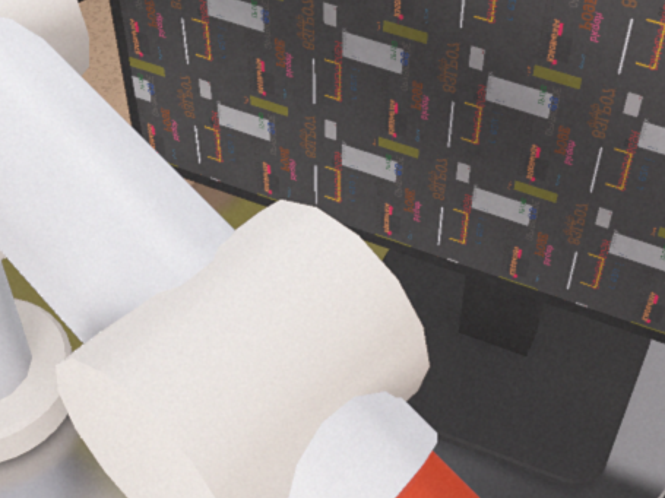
Estimate how far the monitor near column 614, row 142 lies from point column 244, row 320 in the physical scene.
Options: 18.1 cm | 34.4 cm | 65.6 cm | 9.5 cm
Answer: 34.4 cm
For this photo, is point column 662, row 38 or point column 531, row 403 closer to the camera?
Options: point column 531, row 403 | point column 662, row 38
Answer: point column 662, row 38
Range to point column 176, row 126?
Options: 86.8 cm | 205.7 cm | 316.7 cm | 133.6 cm
Answer: 86.8 cm
